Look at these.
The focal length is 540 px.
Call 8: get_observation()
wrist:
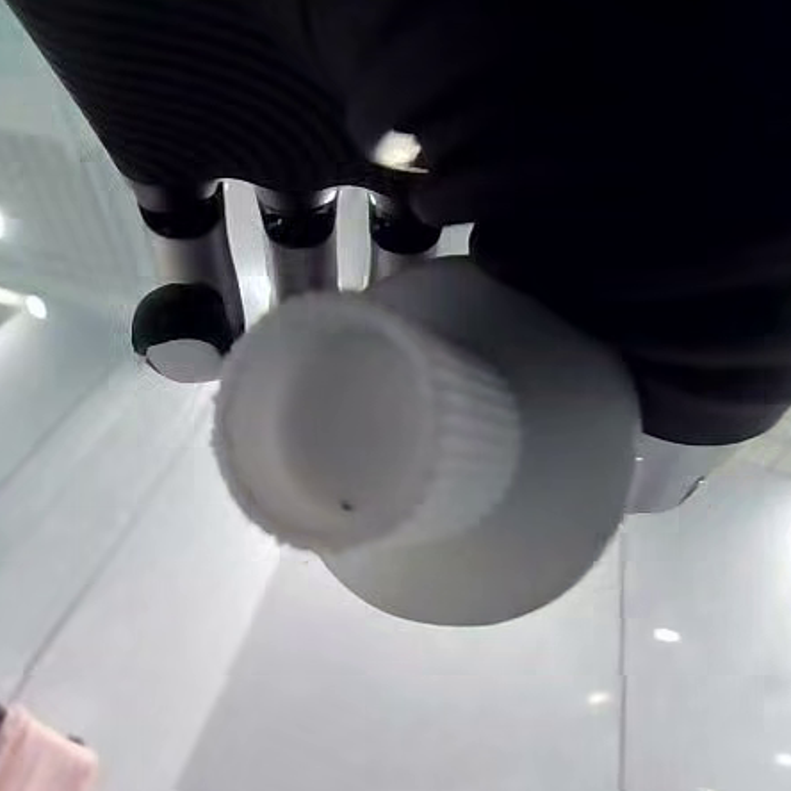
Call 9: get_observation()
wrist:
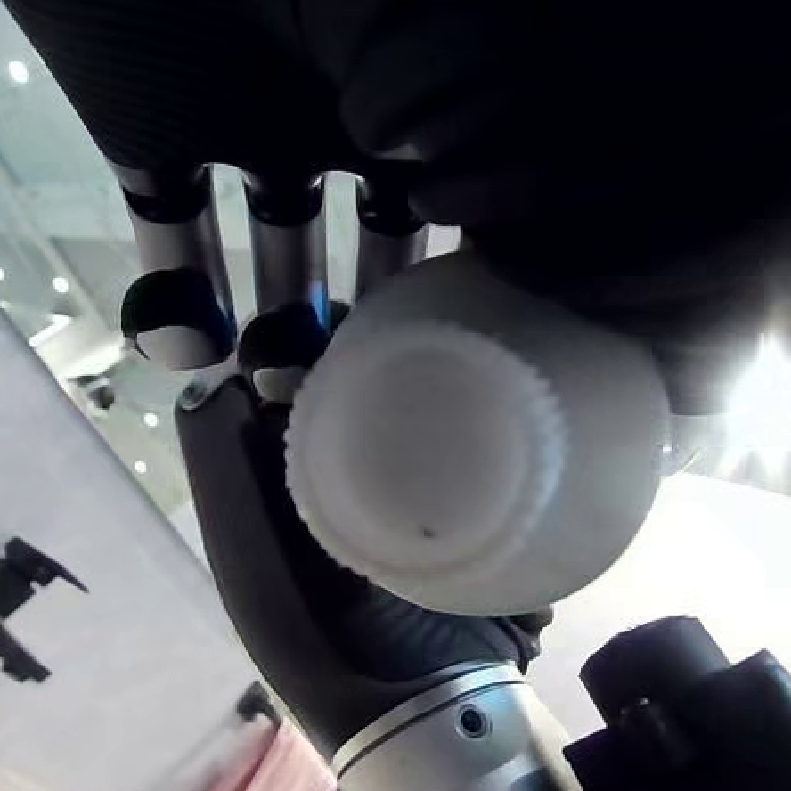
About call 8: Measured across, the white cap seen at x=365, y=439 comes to 5.6cm.
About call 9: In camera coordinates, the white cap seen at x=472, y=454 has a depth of 7.3cm.
